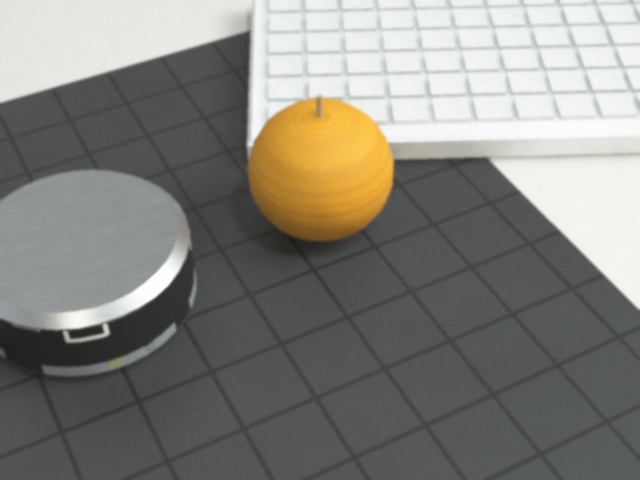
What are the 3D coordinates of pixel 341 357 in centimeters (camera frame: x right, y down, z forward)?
(0.8, 4.4, 38.5)

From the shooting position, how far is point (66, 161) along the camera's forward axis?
18.48 inches

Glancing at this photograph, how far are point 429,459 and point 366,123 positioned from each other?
0.135 m

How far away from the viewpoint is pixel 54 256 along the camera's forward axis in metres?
0.376

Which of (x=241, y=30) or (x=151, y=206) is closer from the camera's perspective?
(x=151, y=206)

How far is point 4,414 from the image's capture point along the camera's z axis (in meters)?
0.368

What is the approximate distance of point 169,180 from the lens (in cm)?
45.9

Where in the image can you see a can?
(91, 272)

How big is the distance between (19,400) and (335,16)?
0.259 metres

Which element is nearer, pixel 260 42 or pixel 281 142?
pixel 281 142

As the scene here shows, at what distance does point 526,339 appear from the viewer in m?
0.391

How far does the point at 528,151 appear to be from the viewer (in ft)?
1.523

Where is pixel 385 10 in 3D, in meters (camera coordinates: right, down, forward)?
(0.034, -0.120, 0.531)

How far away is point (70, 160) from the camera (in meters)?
0.470

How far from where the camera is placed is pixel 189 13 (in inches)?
22.04

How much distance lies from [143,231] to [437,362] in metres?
0.121
